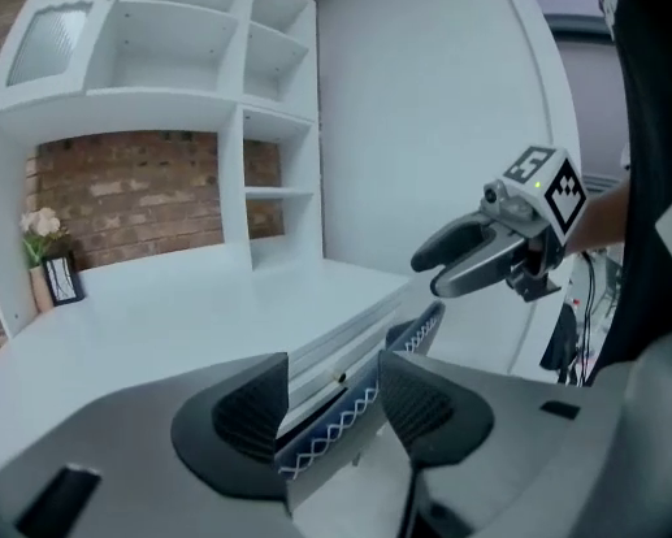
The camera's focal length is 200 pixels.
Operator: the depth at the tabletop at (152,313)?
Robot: 31.8 cm
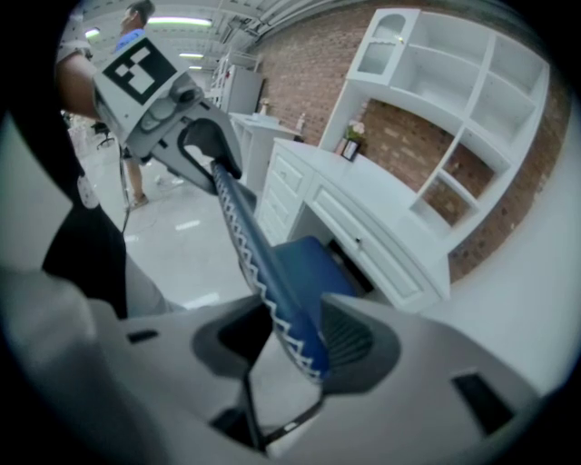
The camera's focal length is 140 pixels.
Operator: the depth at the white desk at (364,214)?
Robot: 40.2 cm
